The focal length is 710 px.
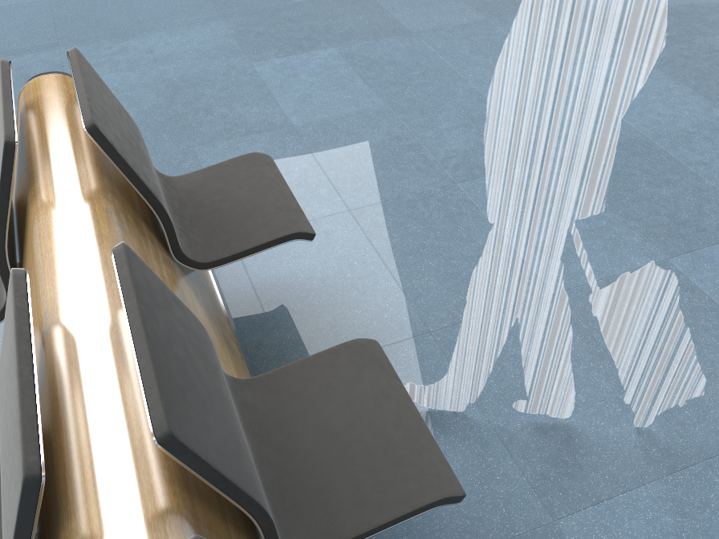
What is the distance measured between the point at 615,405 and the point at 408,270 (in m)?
0.86

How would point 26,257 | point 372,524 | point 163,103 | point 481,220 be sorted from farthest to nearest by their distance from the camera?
point 163,103 > point 481,220 > point 26,257 > point 372,524

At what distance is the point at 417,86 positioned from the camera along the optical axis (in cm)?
372

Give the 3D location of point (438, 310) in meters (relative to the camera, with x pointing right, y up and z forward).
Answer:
(0.28, -0.14, 2.49)

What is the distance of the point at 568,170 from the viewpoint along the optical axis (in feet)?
5.13

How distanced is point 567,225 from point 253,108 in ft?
7.43

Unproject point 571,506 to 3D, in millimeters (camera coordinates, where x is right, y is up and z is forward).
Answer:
(570, -638, 1930)

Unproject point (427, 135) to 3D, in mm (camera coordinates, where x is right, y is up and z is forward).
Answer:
(318, 632, 3356)

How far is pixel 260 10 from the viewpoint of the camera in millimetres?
4503

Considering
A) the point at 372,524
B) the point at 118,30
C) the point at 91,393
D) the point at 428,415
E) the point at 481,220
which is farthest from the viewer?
the point at 118,30

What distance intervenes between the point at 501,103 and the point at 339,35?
2.95 meters

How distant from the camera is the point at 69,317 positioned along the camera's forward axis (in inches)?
53.9

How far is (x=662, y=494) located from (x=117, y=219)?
161cm

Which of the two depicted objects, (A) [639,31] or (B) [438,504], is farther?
(B) [438,504]

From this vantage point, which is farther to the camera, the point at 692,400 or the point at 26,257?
the point at 692,400

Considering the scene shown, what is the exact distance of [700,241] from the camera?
9.07ft

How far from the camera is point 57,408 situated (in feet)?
4.06

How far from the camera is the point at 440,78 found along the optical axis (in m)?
3.78

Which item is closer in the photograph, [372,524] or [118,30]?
[372,524]

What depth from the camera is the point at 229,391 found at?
1.65 metres

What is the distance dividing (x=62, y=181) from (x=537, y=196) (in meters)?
1.13

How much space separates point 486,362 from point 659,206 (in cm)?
137

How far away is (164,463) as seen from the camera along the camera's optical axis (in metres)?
1.16
